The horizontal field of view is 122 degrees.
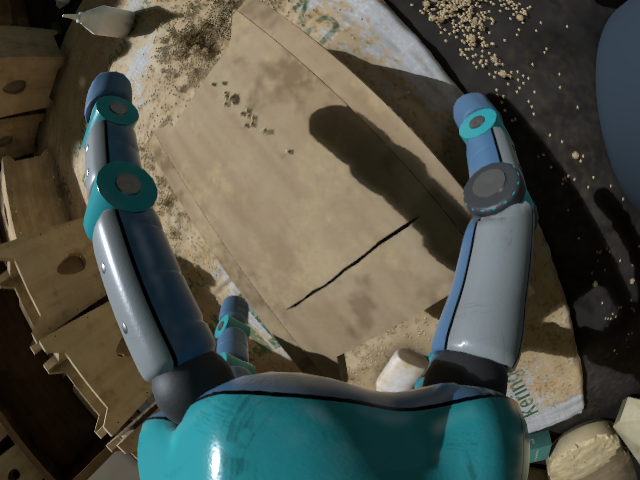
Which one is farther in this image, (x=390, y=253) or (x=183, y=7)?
(x=183, y=7)

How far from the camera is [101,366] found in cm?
21.5

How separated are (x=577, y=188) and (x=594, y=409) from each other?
271 millimetres

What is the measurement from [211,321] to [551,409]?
0.387 meters

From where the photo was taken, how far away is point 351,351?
10.16 inches

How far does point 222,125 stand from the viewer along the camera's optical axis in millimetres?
119

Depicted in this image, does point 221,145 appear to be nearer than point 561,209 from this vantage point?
Yes

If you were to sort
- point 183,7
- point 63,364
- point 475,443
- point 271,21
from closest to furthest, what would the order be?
point 475,443 → point 271,21 → point 183,7 → point 63,364

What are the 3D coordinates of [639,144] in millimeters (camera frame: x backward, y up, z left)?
(-97, 56, -188)

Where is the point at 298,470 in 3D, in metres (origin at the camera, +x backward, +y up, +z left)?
(-0.024, -0.024, 0.002)

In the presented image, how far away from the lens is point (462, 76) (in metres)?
0.169

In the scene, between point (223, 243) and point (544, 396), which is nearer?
point (223, 243)

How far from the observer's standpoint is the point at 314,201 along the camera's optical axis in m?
0.112

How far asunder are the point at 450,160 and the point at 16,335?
105.7cm

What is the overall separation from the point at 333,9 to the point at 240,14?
0.340 ft

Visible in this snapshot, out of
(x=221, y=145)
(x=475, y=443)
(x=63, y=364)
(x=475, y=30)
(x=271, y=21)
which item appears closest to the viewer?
(x=475, y=443)

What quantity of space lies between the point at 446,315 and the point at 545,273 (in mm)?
195

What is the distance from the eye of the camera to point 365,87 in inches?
3.66

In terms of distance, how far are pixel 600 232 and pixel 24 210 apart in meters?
0.682

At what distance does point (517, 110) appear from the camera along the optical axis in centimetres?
16.3

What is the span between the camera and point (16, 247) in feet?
0.653

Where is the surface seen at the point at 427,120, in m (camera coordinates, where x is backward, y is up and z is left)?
(-0.179, 0.079, -0.071)

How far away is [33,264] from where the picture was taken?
21.3cm
